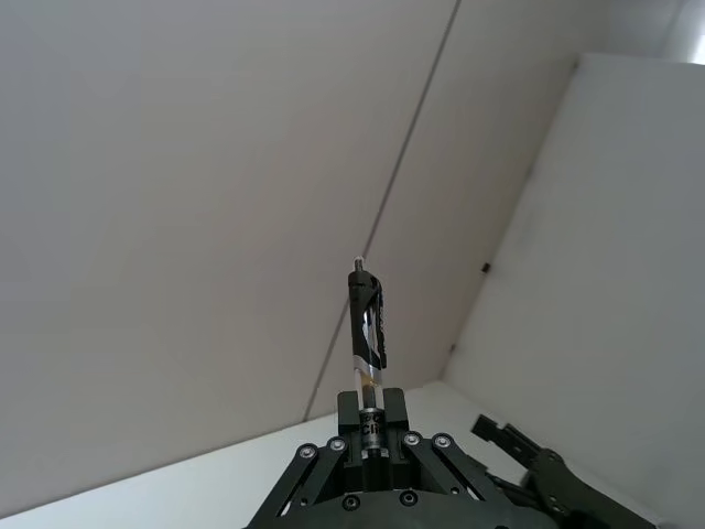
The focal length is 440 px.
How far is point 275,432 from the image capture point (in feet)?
1.786

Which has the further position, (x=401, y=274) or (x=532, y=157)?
(x=532, y=157)

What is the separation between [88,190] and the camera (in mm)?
283

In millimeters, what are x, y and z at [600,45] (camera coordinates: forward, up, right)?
(868, 429, 498)

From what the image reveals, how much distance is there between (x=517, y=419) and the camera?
825 millimetres

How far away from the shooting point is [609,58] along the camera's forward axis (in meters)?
0.761

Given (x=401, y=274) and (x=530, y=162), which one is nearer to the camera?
(x=401, y=274)

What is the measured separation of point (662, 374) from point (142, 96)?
2.647 ft

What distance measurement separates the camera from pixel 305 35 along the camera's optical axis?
36.4 centimetres

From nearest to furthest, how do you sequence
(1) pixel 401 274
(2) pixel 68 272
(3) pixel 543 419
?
(2) pixel 68 272
(1) pixel 401 274
(3) pixel 543 419

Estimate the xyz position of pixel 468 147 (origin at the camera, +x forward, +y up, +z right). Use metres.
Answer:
(0.638, 0.164, 0.168)

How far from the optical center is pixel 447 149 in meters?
0.598

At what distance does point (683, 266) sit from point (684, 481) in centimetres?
33.3

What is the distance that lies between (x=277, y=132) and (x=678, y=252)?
2.185 ft

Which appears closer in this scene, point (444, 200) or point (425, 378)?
point (444, 200)

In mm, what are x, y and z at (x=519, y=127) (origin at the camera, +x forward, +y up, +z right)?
(745, 226, 285)

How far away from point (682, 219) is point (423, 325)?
44.6cm

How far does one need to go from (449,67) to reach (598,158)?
0.397 metres

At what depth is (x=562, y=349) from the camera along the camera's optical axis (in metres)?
0.783

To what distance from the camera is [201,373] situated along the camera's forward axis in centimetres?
41.6

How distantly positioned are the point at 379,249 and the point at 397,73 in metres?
0.214

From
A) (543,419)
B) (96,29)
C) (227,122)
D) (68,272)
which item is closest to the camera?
(96,29)

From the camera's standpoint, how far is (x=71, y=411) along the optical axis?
330mm
